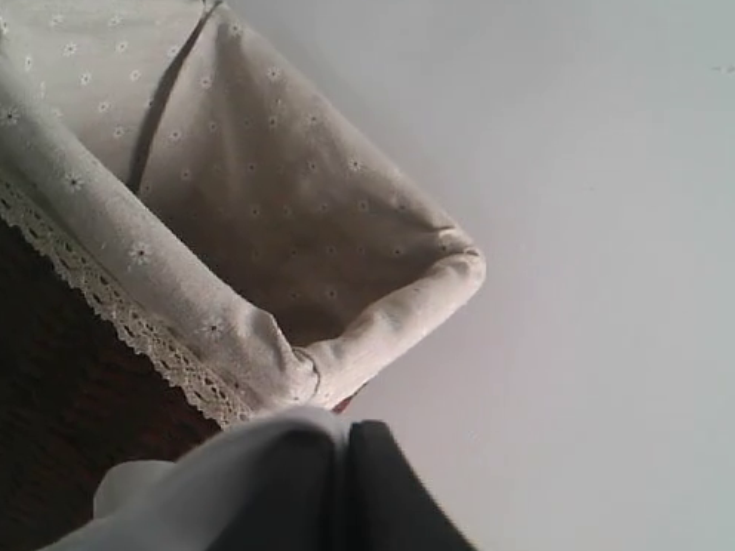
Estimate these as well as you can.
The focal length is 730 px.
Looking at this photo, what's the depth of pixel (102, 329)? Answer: 35.4 centimeters
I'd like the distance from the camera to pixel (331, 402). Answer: 33.0 centimeters
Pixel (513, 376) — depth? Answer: 60.2 centimeters
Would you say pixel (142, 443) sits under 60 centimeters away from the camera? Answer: yes
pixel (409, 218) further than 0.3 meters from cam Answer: yes
